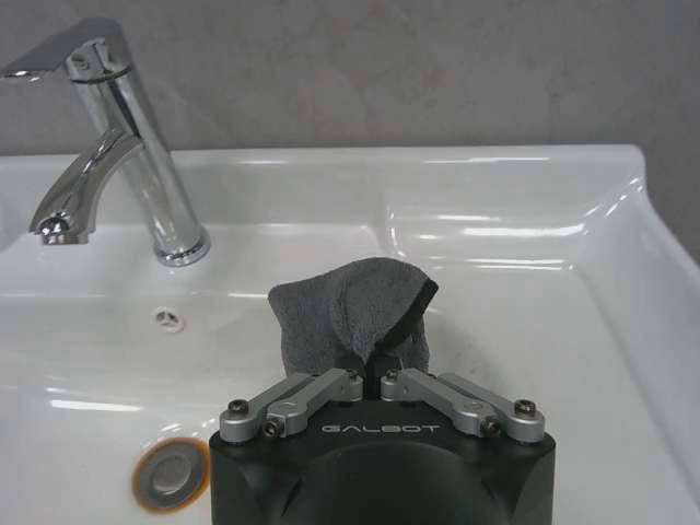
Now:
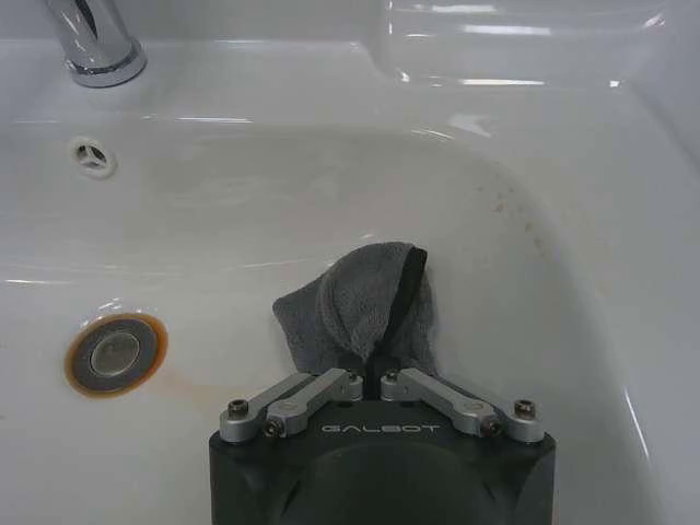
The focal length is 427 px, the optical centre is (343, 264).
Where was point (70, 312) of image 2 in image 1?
[137, 435]
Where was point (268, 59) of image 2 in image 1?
[300, 241]
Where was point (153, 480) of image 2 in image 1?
out of view
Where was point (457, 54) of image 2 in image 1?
[442, 241]
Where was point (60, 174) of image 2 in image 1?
[142, 329]
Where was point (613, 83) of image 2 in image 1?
[562, 264]
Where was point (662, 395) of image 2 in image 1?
out of view
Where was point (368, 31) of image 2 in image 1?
[375, 220]
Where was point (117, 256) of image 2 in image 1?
[177, 389]
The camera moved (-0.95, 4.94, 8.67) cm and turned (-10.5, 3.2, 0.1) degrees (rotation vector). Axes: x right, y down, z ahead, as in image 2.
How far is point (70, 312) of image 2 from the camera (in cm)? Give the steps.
Same point in image 1: (137, 435)
Lens distortion: small
Corrected for the turn = (137, 435) rotated by (10.5, -3.2, -0.1) degrees = (119, 353)
Shift in x = 119 − 70 = 49 px
Pixels from centre = 119 − 343 = -224 px
Depth = (focal length × move right − pixels from centre × move ahead) ÷ shift = (427 × (-0.95) − (-224) × 8.67) ÷ 49 = (-405.65 − (-1942.08)) ÷ 49 = 1536.43 ÷ 49 = 31.4 cm
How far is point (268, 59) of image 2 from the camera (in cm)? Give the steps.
Same point in image 1: (300, 241)
Lens distortion: small
Corrected for the turn = (300, 241) rotated by (10.5, -3.2, -0.1) degrees = (274, 160)
Shift in y = 160 − 59 = 101 px
Pixels from centre = 160 − 264 = -104 px
Depth = (focal length × move down − pixels from centre × move ahead) ÷ shift = (427 × 4.94 − (-104) × 8.67) ÷ 101 = (2109.38 − (-901.68)) ÷ 101 = 3011.06 ÷ 101 = 29.8 cm
